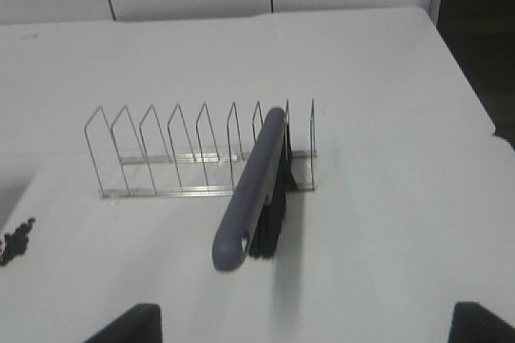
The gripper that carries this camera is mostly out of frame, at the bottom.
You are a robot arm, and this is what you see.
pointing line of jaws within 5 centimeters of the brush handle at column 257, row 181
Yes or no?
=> no
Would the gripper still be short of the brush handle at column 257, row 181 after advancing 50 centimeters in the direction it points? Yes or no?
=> no
